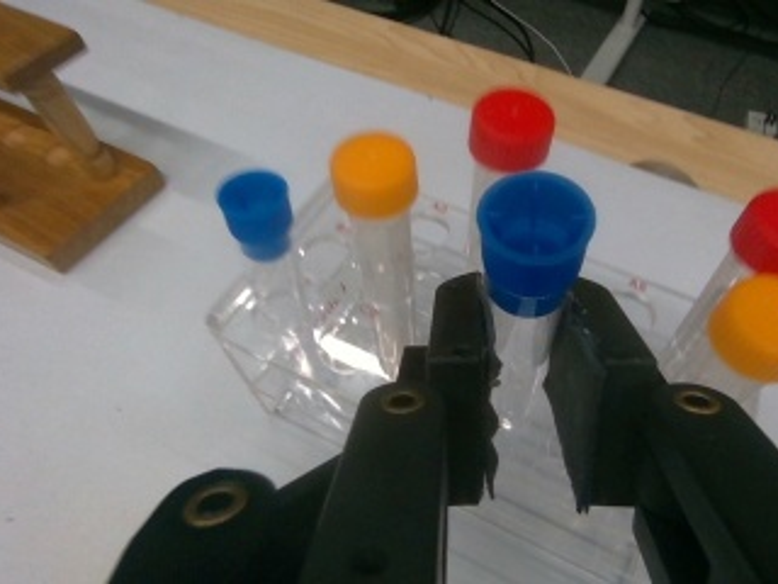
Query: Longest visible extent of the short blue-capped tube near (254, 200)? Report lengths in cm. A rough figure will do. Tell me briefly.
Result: Approximately 2cm.
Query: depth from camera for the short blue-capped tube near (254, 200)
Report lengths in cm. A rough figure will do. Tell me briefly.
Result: The depth is 12cm.
